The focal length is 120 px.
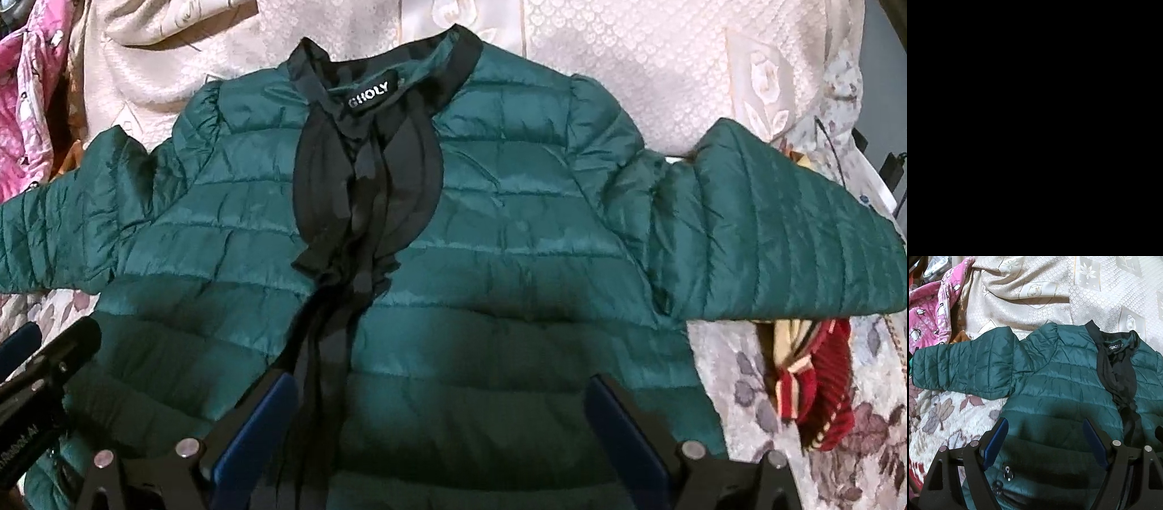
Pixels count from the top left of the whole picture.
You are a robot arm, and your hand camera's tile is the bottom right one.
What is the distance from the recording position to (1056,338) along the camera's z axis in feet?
0.951

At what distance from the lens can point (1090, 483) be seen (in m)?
0.096

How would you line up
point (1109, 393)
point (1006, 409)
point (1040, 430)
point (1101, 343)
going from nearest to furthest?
point (1040, 430) → point (1006, 409) → point (1109, 393) → point (1101, 343)

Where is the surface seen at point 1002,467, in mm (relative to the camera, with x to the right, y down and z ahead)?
(-46, 107, 123)

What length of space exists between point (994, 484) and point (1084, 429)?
129 millimetres

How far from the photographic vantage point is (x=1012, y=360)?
9.72 inches

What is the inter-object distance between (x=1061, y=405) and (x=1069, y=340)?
0.173 meters

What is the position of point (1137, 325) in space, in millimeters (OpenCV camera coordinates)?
(311, -189, 245)

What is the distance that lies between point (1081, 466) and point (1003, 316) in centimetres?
41.3

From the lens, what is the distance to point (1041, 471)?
0.394ft

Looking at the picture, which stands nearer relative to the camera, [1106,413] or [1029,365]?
[1106,413]

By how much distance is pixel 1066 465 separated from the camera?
0.122m

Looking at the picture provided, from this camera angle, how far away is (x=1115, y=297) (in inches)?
8.82

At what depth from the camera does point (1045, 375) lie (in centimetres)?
25.1

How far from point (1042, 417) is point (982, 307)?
0.453m

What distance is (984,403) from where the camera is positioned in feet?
0.812

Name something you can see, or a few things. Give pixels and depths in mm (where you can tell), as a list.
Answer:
- cream patterned bedcover (1104, 295): 230 mm
- floral blanket (928, 412)
- dark green quilted jacket (1065, 377): 248 mm
- pink penguin-print garment (922, 320)

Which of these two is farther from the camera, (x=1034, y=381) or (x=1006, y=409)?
(x=1034, y=381)
